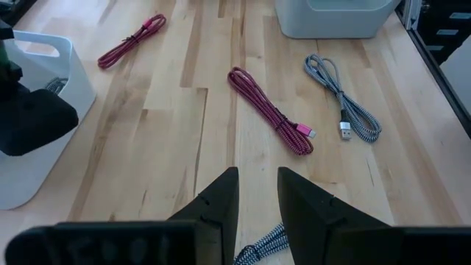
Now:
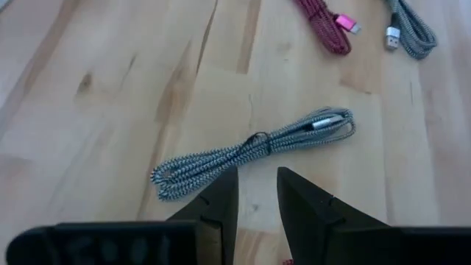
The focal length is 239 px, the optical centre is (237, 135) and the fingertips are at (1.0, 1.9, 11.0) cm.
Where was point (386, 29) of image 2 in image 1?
[339, 124]
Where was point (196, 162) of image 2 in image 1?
out of view
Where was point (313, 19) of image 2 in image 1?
[279, 130]
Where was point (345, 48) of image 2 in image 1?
[308, 148]
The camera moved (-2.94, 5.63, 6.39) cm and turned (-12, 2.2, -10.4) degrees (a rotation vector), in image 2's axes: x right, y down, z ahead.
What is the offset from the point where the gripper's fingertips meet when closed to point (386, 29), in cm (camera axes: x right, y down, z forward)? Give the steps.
Same point in image 1: (339, 124)
Lens distortion: small
Without the rotation = (339, 124) rotated by (12, -2.2, 10.4) degrees = (335, 92)
Shift in y = 92 - 29 = 63 px
Pixels from centre = 92 - 135 = -43 px
Depth = (focal length * move down - pixels from centre * move ahead) / shift = (239 * 5.63 - (-43) * 6.39) / 63 = (1345.57 - (-274.77)) / 63 = 1620.34 / 63 = 25.7 cm
Right of the camera ~ 16.3 cm
Down from the camera ~ -11.5 cm
From the fingertips = (right, down, depth) - fingertips = (16.3, -11.5, 25.7) - (1.0, 1.9, 11.0) = (15.3, -13.4, 14.7) cm
If I closed now, would that point be between the fingertips? no
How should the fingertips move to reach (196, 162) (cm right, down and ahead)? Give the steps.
Same point in image 1: out of view, so can't triangulate
Estimated depth ~ 17.0 cm
Right of the camera = (x - centre x) * depth / focal length = (196 - 237) * 17.0 / 239 = -2.9 cm
Down from the camera = (y - centre y) * depth / focal length = (162 - 135) * 17.0 / 239 = 1.9 cm
From the fingertips = (right, down, depth) - fingertips = (-2.9, 1.9, 17.0) - (1.0, 1.9, 11.0) = (-3.9, 0.0, 6.0) cm
If I closed now, would that point be between the fingertips? no
